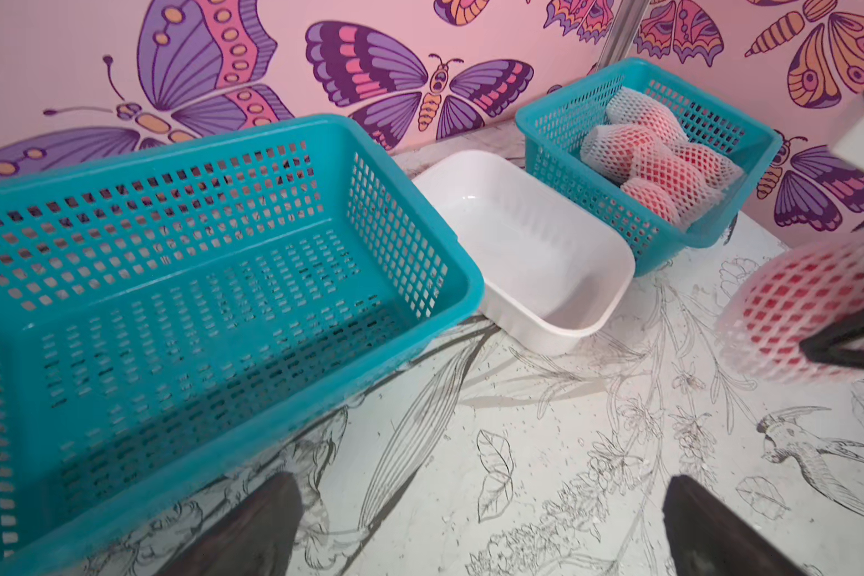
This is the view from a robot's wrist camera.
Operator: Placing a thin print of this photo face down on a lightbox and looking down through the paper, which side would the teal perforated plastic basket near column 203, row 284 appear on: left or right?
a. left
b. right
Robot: b
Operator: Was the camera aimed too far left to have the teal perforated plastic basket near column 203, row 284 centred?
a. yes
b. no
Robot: b
